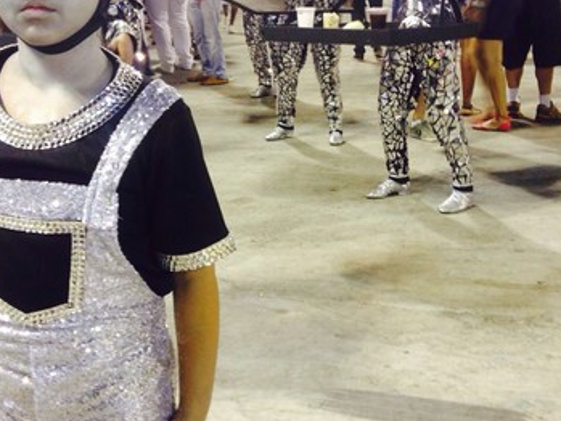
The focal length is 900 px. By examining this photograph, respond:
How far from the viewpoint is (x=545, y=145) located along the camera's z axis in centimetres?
673

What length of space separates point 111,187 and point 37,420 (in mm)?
381

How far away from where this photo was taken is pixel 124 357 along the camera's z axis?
1.43 meters

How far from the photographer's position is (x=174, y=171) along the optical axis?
1399 millimetres

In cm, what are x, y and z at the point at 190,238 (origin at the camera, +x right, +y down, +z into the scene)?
(-14, 4, 143)

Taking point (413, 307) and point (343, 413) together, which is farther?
point (413, 307)

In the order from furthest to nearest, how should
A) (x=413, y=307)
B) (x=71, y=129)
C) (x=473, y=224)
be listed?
(x=473, y=224) > (x=413, y=307) > (x=71, y=129)

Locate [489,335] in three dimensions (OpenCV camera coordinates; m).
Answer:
(0.84, 0.50, 3.61)

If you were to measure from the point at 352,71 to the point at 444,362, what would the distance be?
7.29 metres

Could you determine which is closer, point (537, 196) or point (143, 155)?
point (143, 155)

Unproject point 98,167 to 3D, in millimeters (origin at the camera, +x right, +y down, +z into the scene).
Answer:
(-268, -63, 1364)

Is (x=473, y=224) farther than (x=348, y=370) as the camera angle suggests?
Yes

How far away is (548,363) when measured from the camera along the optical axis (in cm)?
335

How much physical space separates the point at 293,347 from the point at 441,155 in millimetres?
3286

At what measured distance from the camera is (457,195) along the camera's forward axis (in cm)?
522

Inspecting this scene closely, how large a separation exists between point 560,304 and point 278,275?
131 cm

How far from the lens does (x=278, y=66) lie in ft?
22.6

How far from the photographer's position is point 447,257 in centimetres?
450

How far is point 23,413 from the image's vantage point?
4.70ft

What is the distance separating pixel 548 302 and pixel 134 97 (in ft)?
9.54

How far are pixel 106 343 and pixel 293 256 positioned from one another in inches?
125

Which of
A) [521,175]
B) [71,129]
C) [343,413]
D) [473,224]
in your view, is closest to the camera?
[71,129]

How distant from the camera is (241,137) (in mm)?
7192
